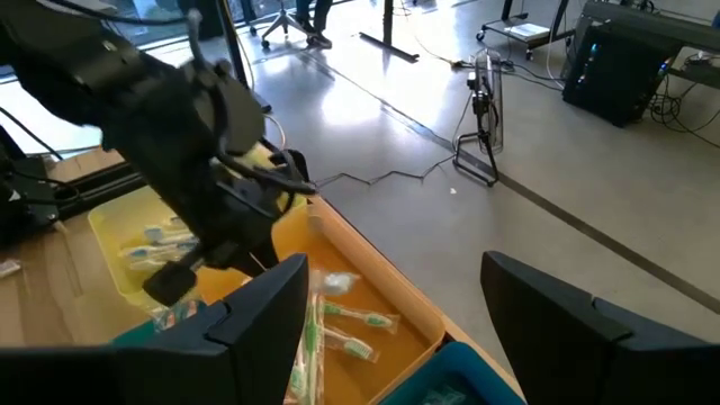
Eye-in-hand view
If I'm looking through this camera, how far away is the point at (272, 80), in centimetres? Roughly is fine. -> I'd say 283 centimetres.
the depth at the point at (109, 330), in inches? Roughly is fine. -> Its depth is about 17 inches.
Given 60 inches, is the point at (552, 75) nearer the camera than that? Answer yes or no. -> no
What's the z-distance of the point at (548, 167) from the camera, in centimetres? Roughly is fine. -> Maybe 203 centimetres.
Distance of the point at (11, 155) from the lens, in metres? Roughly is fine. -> The depth is 0.61 metres.
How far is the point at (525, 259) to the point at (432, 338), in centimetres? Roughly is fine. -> approx 132 centimetres
